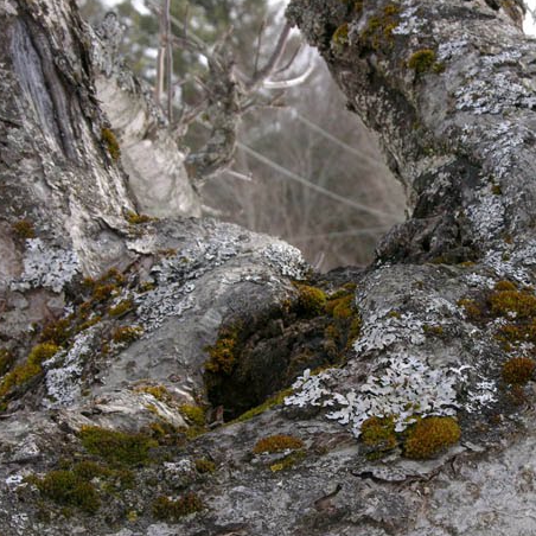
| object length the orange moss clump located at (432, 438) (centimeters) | 3 |
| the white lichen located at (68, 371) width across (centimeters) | 3 |
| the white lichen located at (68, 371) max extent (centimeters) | 6 |
